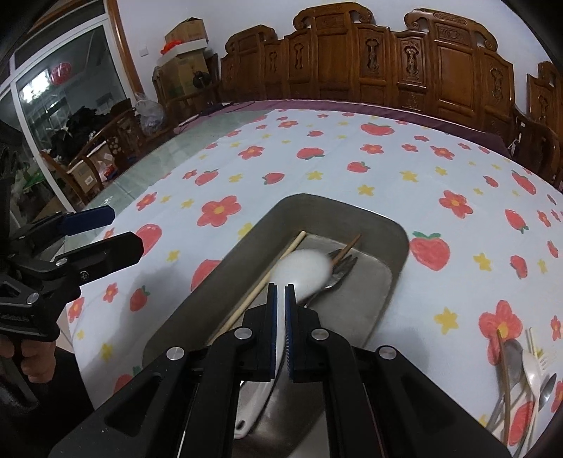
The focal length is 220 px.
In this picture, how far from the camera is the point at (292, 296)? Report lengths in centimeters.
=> 10.9 cm
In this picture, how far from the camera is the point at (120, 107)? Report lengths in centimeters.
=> 77.2 cm
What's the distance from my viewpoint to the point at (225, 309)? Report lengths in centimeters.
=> 18.2 cm
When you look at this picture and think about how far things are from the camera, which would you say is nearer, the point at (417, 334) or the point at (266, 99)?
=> the point at (417, 334)
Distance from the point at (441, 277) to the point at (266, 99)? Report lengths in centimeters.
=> 157.7 cm
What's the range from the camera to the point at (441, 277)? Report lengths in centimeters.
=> 16.6 cm
